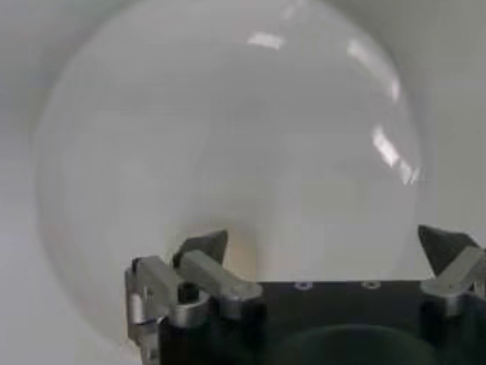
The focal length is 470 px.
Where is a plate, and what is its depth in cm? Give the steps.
Location: (229, 129)
Edge pixels: (36, 181), (407, 105)
Span in the image = sqrt((407 - 36)**2 + (181 - 105)**2) = 379 px
Real span ~ 30.1 cm
Distance = focal length * real span / span in the image = 470 * 30.1 / 379 = 37.3 cm
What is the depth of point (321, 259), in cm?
41.7
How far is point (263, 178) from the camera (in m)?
0.397
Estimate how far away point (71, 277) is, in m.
0.342
